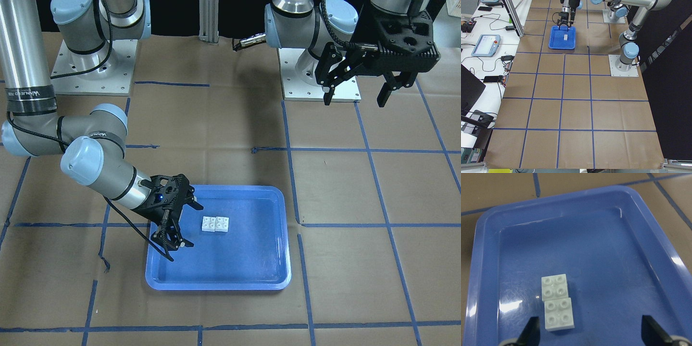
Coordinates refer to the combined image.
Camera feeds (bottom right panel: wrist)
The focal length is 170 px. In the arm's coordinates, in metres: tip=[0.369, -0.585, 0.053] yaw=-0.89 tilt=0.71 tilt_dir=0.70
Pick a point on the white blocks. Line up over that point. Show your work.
White blocks: at (555, 302)
Spot straight below the gripper: (588, 330)
Gap right in the picture ≈ -0.038 m
Gap up in the picture ≈ 0.028 m
Picture right, in the arm's axes = (cos(yaw), sin(yaw)) = (cos(-0.89), sin(-0.89)) = (0.629, -0.777)
Picture up, in the arm's axes = (-sin(yaw), cos(yaw)) = (0.777, 0.629)
Move = gap right × picture right + gap up × picture up = -0.038 × (0.629, -0.777) + 0.028 × (0.777, 0.629) = (-0.002, 0.047) m
New position = tip + move = (0.369, -0.585) + (-0.002, 0.047) = (0.367, -0.538) m
Distance to move = √((-0.002)² + 0.047²) = 0.047 m
Lined up already (within 0.02 m)? 0.047 ≥ 0.02, so no
